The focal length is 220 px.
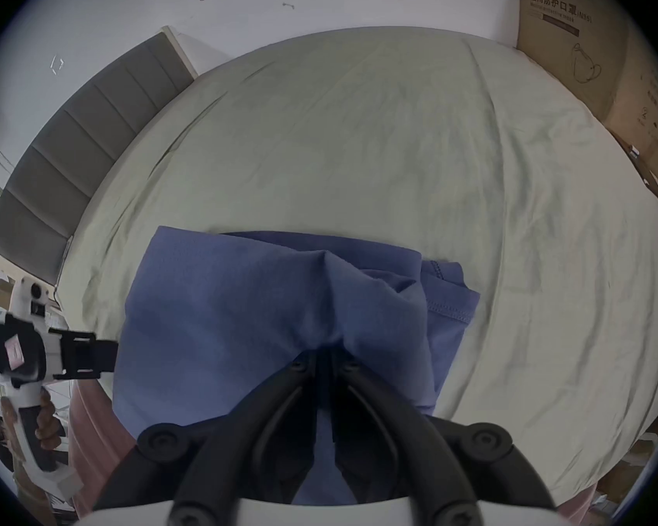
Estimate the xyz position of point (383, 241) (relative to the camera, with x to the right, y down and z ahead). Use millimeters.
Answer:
(36, -15, 143)

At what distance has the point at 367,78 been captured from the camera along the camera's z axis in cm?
24.9

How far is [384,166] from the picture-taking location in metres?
0.169

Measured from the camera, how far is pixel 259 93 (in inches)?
11.85

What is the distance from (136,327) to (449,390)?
21.2 cm

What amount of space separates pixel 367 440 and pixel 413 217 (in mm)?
135

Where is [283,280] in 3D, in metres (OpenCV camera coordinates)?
(-0.024, 0.009, 0.115)

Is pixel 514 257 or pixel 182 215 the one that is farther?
pixel 182 215

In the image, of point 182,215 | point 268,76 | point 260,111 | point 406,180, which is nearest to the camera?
point 406,180

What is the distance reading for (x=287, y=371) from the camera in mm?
81

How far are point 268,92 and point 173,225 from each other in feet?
0.900

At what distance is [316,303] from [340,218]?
7.3 centimetres

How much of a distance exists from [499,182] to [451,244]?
8.4cm

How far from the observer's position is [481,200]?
139mm

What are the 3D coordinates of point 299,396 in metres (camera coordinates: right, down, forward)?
(-0.010, 0.049, 0.071)

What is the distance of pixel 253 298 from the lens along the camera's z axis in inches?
4.55

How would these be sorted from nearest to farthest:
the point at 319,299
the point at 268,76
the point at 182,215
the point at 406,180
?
the point at 319,299
the point at 406,180
the point at 182,215
the point at 268,76

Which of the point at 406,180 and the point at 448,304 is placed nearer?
the point at 448,304

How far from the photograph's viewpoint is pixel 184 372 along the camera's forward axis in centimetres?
11.0

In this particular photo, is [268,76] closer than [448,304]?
No

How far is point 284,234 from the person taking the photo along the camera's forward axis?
0.499ft

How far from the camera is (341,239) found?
0.137 metres

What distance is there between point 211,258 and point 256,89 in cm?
38.6
